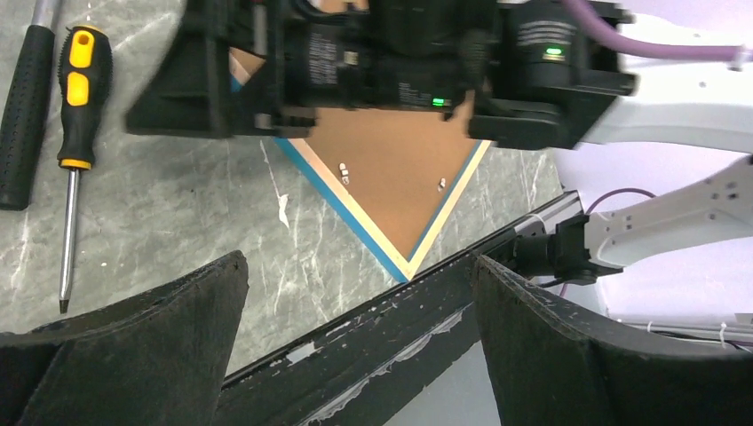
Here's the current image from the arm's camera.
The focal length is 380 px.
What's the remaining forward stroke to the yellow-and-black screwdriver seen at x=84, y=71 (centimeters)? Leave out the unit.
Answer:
15.8
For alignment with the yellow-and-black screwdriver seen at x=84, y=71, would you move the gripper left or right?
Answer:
left
